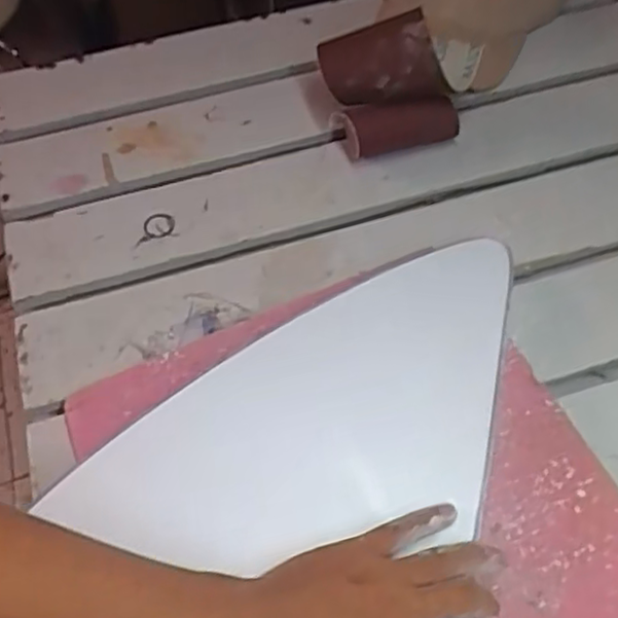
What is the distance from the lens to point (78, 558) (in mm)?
332

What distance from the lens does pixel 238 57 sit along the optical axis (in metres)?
0.759

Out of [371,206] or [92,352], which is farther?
[371,206]

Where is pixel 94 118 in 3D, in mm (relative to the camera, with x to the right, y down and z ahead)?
(-218, -193, 716)

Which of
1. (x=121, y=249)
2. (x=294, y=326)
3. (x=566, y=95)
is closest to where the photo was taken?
(x=294, y=326)

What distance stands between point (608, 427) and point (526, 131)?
0.303 meters

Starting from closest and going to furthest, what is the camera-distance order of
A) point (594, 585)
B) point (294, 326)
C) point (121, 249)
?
point (594, 585) < point (294, 326) < point (121, 249)

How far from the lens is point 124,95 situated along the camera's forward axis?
2.610 ft

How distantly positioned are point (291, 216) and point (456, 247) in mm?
155

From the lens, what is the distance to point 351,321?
0.536 m

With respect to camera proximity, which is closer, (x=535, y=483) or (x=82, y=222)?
(x=535, y=483)

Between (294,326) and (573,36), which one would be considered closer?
(294,326)

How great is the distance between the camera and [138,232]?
0.626 metres

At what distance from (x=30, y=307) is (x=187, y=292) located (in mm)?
134

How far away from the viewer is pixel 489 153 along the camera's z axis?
2.171ft

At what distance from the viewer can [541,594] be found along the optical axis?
1.499 feet

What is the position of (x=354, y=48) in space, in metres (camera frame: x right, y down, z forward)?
(0.040, -0.231, 0.623)

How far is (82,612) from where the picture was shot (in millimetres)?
320

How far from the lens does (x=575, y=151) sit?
669 mm

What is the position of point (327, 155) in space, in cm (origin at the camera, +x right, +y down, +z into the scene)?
(1.8, -14.9, 68.2)

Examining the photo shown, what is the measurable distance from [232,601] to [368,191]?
0.396m

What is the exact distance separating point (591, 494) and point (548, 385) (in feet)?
0.307

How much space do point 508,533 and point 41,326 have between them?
0.395m
